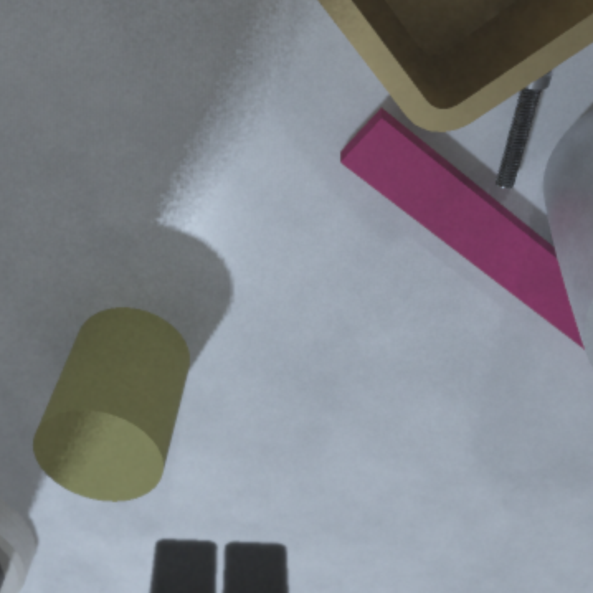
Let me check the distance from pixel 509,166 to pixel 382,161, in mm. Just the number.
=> 39
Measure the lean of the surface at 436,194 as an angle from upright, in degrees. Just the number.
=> 90
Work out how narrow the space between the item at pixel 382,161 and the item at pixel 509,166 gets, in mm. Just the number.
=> 5
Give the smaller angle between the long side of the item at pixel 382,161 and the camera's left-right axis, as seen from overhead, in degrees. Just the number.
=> 39
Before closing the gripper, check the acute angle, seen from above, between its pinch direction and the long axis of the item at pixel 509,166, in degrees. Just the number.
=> 90
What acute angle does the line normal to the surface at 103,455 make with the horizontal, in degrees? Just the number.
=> 90
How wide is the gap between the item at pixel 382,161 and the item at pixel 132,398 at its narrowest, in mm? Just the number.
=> 97
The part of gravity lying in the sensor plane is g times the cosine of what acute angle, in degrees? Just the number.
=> 54
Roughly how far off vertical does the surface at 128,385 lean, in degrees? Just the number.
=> 0
